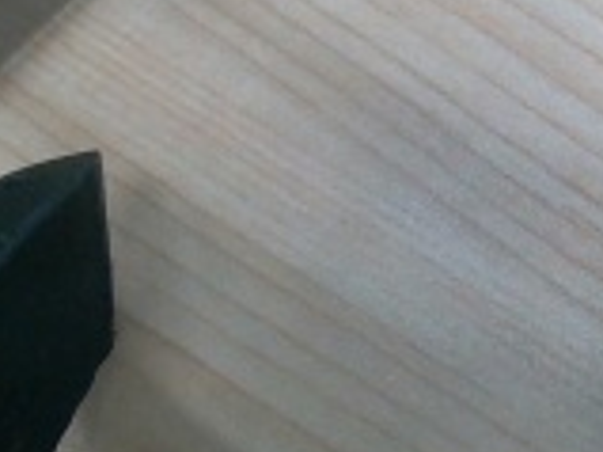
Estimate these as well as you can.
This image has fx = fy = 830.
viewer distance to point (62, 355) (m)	0.081
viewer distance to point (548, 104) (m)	0.113
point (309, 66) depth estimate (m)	0.118
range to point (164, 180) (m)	0.112
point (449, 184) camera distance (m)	0.109
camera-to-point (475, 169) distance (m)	0.110
